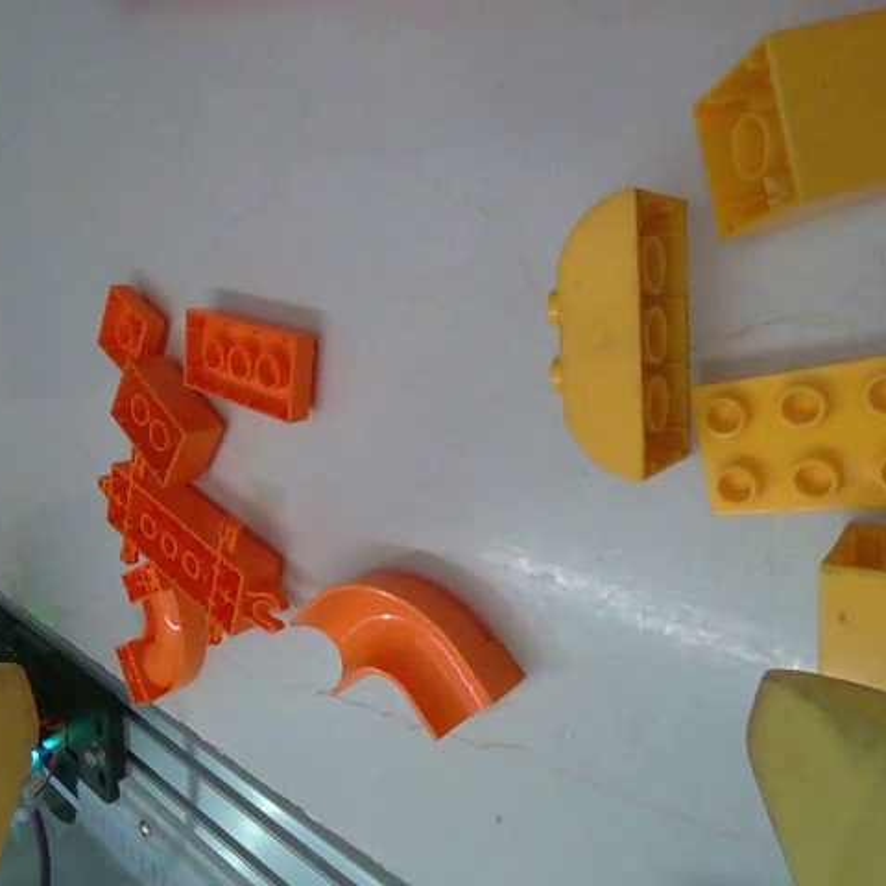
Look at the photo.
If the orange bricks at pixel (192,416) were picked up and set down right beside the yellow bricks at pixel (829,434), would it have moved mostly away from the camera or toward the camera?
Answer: toward the camera
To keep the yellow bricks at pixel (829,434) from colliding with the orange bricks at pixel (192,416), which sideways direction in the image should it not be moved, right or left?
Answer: left
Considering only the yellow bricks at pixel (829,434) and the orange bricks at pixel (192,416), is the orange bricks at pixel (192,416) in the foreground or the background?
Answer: the background
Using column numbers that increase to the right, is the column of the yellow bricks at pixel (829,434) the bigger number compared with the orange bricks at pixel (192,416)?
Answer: yes
